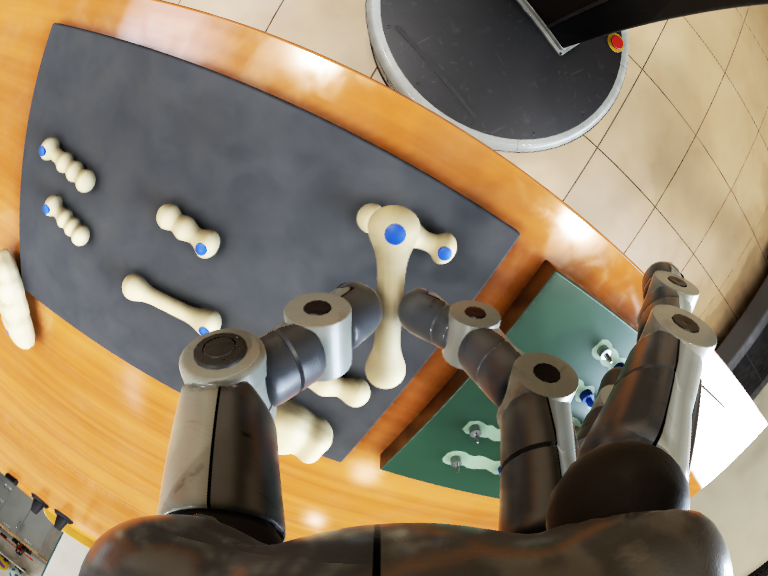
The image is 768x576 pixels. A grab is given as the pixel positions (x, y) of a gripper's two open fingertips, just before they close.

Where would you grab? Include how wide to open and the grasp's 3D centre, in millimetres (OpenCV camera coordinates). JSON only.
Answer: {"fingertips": [[65, 182], [77, 142]], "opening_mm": 37, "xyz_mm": [-238, -95, 181]}

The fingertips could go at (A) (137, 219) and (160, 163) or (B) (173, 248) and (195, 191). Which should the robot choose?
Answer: B

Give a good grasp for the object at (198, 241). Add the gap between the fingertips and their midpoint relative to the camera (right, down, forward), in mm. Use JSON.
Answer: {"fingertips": [[181, 247], [201, 205]], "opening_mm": 36, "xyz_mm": [-128, -40, 207]}

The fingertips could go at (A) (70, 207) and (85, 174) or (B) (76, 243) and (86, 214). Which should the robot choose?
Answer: B

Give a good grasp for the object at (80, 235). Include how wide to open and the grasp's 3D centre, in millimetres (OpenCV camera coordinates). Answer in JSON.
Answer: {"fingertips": [[45, 195], [99, 245]], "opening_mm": 79, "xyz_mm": [-254, -55, 201]}

